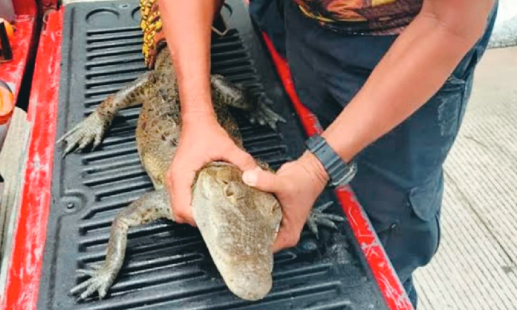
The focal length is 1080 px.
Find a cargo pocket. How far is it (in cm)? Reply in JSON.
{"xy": [427, 215], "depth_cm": 240.7}
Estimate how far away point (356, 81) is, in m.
2.28
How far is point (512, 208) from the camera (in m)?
3.24
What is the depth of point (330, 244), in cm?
215.3
